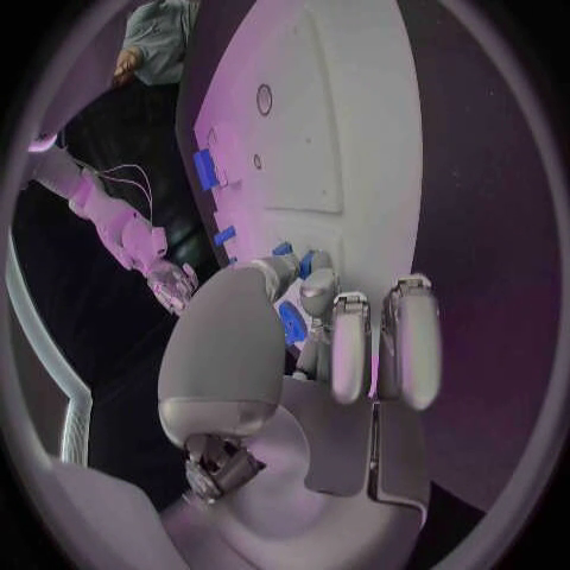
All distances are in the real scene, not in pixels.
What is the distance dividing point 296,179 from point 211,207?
1.156ft

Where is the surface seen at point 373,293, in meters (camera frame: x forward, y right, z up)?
(0.116, 0.068, -0.005)

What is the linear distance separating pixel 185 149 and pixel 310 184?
52.5 centimetres

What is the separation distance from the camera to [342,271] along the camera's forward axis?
130 millimetres

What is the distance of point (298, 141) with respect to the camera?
9.7 centimetres

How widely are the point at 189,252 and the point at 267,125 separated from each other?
1068 mm

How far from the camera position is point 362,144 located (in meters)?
0.07

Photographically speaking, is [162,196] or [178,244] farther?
[178,244]

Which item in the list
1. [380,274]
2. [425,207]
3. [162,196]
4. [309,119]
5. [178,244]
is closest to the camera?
[425,207]

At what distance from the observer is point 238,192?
22.1cm

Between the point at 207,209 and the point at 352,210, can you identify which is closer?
the point at 352,210

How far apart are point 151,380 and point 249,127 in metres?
1.17

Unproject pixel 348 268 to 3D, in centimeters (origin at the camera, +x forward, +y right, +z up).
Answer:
(12.6, 5.0, 1.2)

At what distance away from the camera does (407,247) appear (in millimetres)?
80

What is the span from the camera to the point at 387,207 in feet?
0.26

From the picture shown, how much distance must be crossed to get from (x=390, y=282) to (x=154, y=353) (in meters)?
1.30

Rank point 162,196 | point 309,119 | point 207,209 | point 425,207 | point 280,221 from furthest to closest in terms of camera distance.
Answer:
point 162,196 → point 207,209 → point 280,221 → point 309,119 → point 425,207

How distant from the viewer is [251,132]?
128 millimetres

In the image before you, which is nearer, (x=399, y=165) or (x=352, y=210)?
(x=399, y=165)

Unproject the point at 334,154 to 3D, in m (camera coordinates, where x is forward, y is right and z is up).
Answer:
(0.086, 0.030, 0.066)

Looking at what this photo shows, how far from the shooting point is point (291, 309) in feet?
0.77

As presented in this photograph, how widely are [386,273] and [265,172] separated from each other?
128 millimetres

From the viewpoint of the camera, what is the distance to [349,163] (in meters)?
0.09
